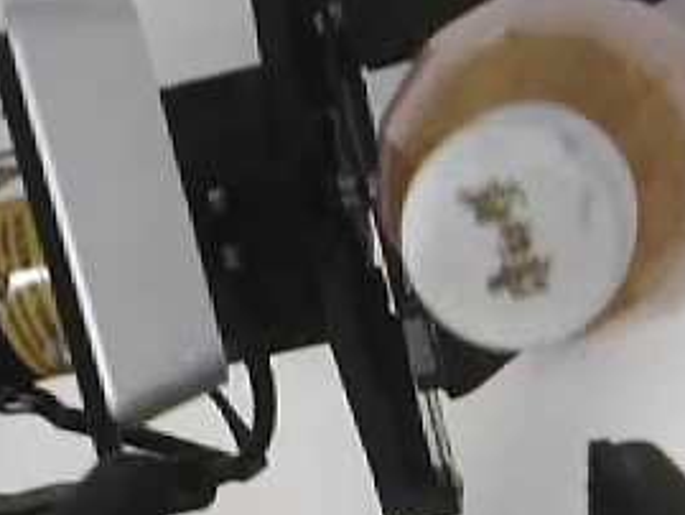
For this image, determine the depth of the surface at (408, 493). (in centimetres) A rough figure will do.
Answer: 27
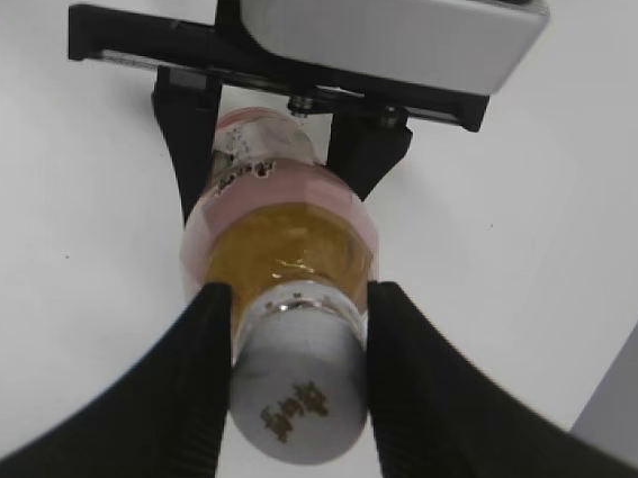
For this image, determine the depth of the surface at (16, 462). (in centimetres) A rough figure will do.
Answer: 6
